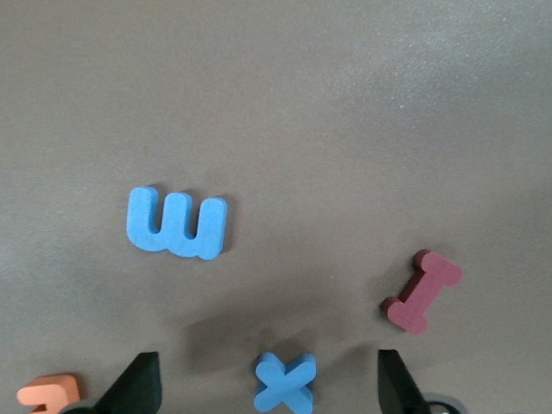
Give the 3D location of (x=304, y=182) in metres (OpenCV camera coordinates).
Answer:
(0.011, -0.010, 0.153)

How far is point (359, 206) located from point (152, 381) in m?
0.102

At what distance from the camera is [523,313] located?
15.3 cm

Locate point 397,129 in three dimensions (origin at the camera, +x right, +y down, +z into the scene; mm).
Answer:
(47, -30, 149)

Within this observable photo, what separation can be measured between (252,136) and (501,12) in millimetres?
105

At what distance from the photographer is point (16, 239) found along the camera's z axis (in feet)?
0.531

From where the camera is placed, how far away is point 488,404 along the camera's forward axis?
0.518ft

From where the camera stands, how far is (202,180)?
15.5 cm

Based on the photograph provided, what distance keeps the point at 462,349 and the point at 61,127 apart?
18.6 centimetres

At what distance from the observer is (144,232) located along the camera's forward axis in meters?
0.150

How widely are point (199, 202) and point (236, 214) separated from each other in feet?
0.051

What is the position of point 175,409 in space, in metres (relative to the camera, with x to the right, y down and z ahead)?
(-0.043, 0.088, 0.166)

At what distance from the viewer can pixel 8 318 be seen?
0.543 ft

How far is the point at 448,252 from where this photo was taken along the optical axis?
0.500 ft

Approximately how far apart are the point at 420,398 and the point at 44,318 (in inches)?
5.92

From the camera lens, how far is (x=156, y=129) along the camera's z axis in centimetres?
15.4

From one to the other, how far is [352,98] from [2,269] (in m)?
0.158

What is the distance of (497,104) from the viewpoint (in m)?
0.146
